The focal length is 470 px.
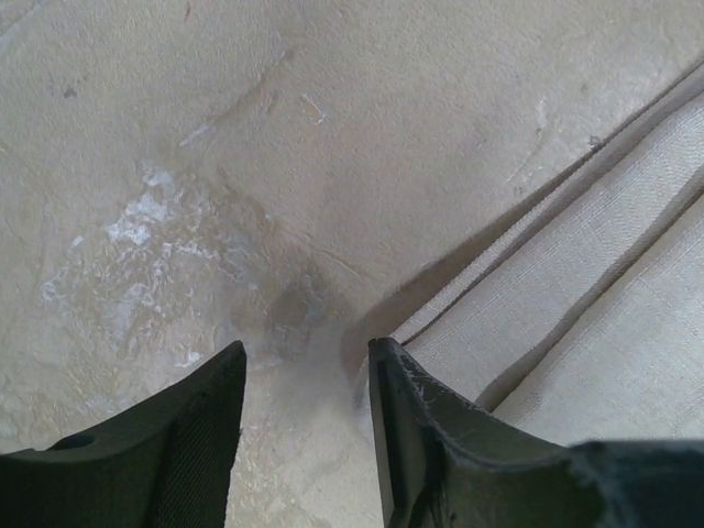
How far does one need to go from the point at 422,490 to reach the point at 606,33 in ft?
0.461

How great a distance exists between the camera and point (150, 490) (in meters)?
0.068

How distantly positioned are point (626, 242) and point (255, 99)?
0.131 m

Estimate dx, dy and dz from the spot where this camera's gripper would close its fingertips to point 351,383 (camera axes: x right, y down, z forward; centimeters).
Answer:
(1.1, 1.7, 2.3)

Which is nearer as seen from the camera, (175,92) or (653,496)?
(653,496)

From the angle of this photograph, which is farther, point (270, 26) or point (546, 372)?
point (546, 372)

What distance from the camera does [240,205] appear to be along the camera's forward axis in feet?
0.495

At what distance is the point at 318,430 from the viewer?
175mm

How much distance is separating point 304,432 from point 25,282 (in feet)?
0.359

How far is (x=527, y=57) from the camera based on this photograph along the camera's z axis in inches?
5.68

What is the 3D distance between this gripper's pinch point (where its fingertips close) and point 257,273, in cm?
3.2

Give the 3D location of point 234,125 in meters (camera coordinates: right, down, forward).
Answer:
(-0.036, -0.042, 0.145)

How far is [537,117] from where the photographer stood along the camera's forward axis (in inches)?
5.87

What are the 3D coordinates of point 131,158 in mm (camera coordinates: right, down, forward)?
(-69, -33, 145)

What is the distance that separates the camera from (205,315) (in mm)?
160

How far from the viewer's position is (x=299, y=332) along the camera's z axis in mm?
164

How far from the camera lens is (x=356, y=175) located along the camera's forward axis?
151 mm

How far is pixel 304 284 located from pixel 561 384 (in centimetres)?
10.2

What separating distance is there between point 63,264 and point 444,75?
0.137 meters

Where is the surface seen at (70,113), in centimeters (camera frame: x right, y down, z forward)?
(-8.6, -4.6, 14.1)

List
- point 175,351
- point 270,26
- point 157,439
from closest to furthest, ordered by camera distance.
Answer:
point 157,439
point 270,26
point 175,351

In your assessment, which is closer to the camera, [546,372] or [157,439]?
[157,439]

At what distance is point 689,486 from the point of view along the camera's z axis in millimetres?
33

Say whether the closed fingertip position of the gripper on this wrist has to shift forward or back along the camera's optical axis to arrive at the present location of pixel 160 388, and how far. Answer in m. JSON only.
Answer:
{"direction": "forward", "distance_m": 0.019}

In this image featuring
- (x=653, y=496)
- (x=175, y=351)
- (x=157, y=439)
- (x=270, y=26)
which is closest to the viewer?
(x=653, y=496)

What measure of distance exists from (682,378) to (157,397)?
7.19 inches

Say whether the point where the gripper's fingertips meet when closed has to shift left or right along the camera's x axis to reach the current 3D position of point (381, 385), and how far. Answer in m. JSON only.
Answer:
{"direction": "right", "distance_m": 0.021}
